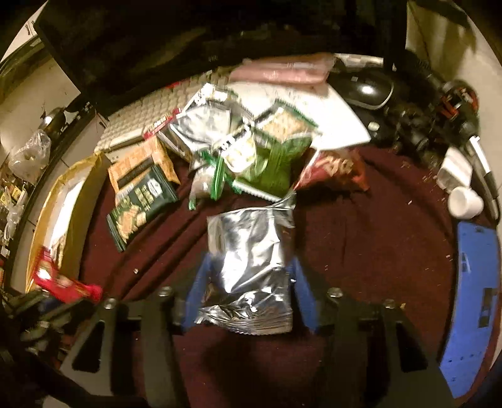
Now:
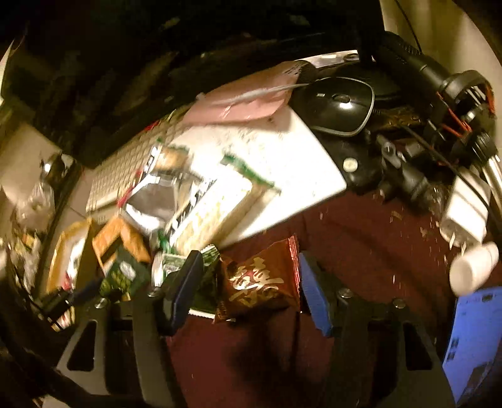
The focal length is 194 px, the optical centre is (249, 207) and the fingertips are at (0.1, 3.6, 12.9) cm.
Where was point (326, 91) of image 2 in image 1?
[359, 76]
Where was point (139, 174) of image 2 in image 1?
[177, 111]
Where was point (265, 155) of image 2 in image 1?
[308, 109]
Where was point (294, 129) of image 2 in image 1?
[331, 97]
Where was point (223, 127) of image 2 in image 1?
[270, 85]
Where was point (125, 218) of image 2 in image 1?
[161, 141]
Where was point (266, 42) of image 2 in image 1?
[302, 35]
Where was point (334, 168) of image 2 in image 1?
[362, 126]
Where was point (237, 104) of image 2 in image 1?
[285, 70]
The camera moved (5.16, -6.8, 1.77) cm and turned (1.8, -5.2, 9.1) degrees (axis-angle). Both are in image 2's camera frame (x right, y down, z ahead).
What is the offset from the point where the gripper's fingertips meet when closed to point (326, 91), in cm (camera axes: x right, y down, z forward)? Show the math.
Same point in image 1: (359, 76)
Lens distortion: too large to triangulate
Depth ~ 14.5 cm
Right of the camera ~ 7.2 cm
Down from the camera ~ -10.8 cm
From the fingertips = (right, down, depth) - fingertips = (7.2, -10.8, 14.5) - (0.1, 3.6, 12.9) = (7.1, -14.4, 1.6) cm
Would closing now pinch that exact spot? no
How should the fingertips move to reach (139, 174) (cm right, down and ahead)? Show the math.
Same point in image 1: (177, 111)
Lens distortion: large, but it mostly cancels out here
Corrected for the turn = (177, 111) rotated by (-1.8, 5.2, -9.1) degrees = (184, 132)
Parallax in x = 184 - 139 = 45 px
Pixels from centre = 184 - 249 = -65 px
Depth = (focal length * move right - pixels from centre * move ahead) / parallax = (194 * 5.16 - (-65) * 1.77) / 45 = (1001.04 - (-115.05)) / 45 = 1116.09 / 45 = 24.8 cm
Right of the camera ~ -16.1 cm
Down from the camera ~ -4.9 cm
From the fingertips = (right, down, depth) - fingertips = (-16.1, -4.9, 24.8) - (0.1, 3.6, 12.9) = (-16.2, -8.5, 11.9) cm
Would closing now pinch that exact spot? no
